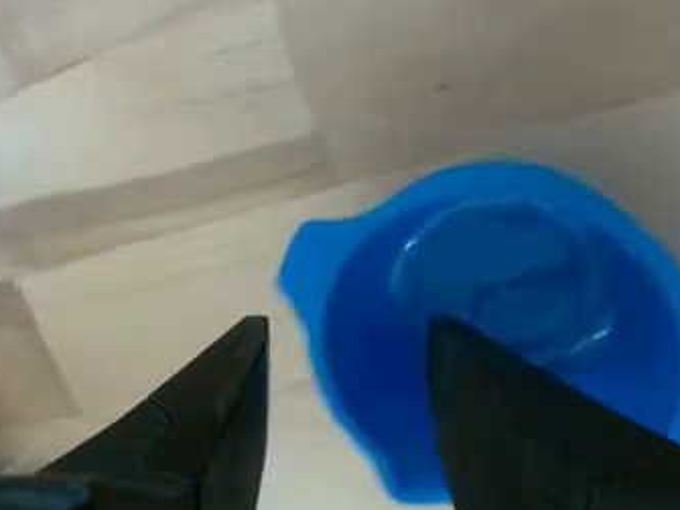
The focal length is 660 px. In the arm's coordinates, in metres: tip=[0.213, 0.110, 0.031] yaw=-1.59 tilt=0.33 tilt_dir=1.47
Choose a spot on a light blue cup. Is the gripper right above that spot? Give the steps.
Light blue cup: at (502, 248)
Where the gripper would land: (362, 308)
Gap right in the picture ≈ 0.023 m
Gap up in the picture ≈ 0.008 m
Picture right, in the arm's axes = (cos(yaw), sin(yaw)) = (cos(-1.59), sin(-1.59)) = (-0.019, -1.000)
Picture up, in the arm's axes = (-sin(yaw), cos(yaw)) = (1.000, -0.019)
Move = gap right * picture right + gap up * picture up = 0.023 * (-0.019, -1.000) + 0.008 * (1.000, -0.019) = (0.008, -0.023) m
Goal = tip + move = (0.213, 0.110) + (0.008, -0.023) = (0.221, 0.087) m
Distance to move = sqrt(0.008^2 + (-0.023)^2) = 0.024 m
Lined up (within 0.02 m)? 0.024 >= 0.02, so no
